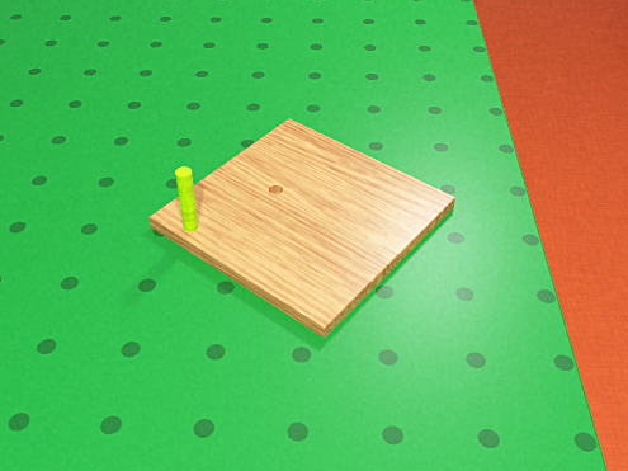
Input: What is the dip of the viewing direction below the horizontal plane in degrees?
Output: 44
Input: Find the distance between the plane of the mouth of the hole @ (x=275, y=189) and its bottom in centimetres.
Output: 0.7
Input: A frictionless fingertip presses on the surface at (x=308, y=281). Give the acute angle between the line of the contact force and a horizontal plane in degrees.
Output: 90
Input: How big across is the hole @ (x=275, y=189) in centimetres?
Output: 1.1
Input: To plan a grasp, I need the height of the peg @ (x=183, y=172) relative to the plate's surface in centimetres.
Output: 5.0
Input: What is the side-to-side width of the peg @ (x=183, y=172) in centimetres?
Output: 1.1
